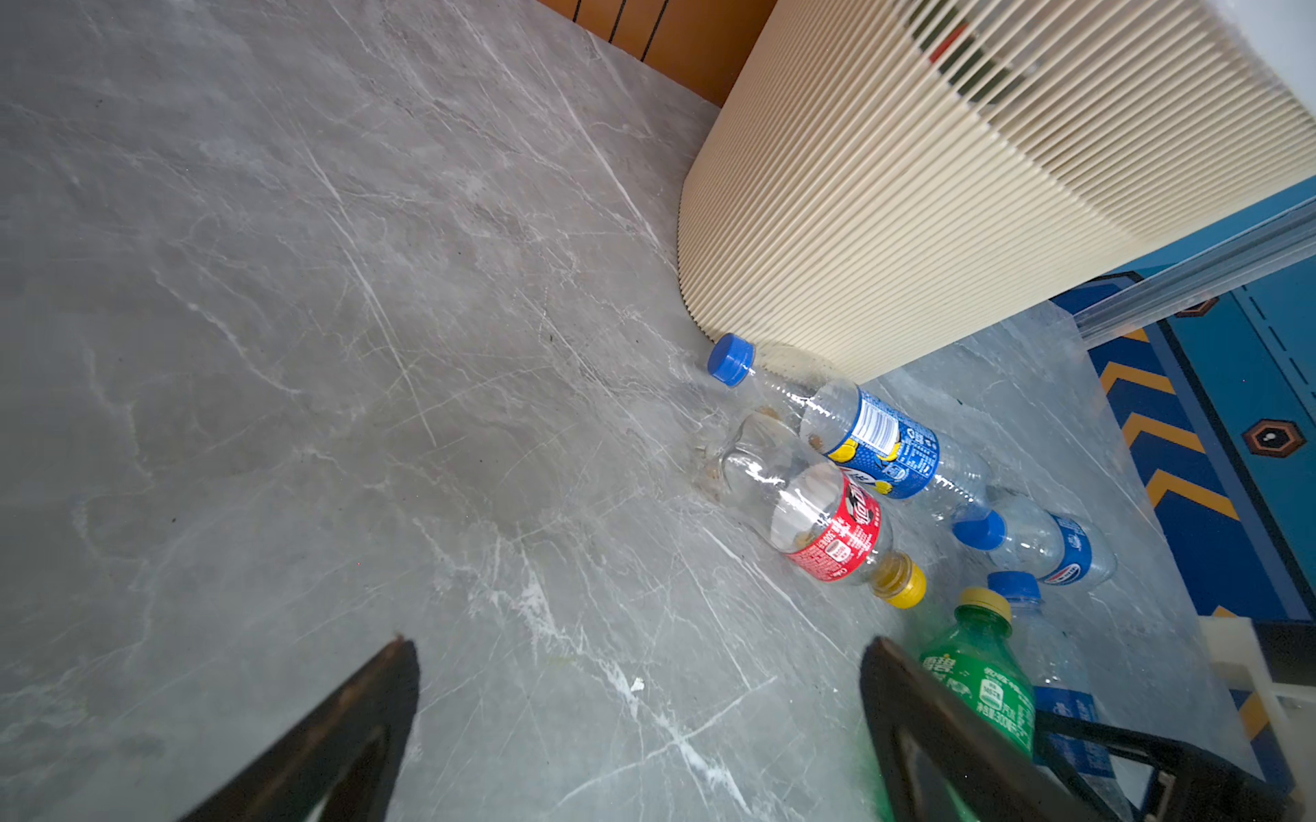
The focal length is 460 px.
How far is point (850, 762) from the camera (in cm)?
27.5
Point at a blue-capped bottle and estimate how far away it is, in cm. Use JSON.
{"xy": [888, 452], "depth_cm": 31.3}
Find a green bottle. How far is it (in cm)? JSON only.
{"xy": [966, 657], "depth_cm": 28.7}
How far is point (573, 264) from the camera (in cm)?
32.6
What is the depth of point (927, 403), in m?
0.451
